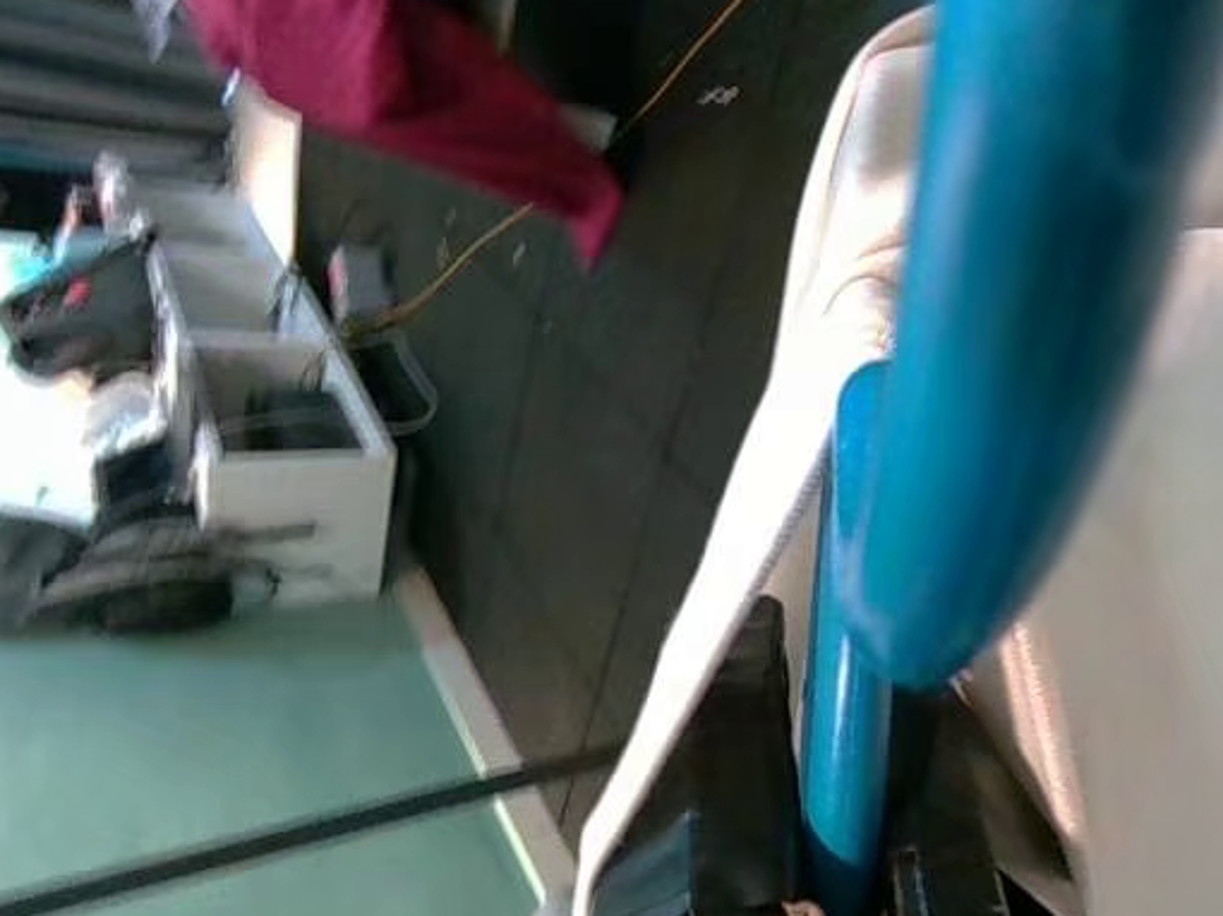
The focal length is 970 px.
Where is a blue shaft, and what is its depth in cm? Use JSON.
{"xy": [1075, 56], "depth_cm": 4.9}
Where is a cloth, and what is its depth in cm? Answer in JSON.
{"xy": [339, 44], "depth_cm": 100.3}
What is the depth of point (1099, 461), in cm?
5.7
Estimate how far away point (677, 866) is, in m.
0.065
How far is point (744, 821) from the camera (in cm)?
6.8
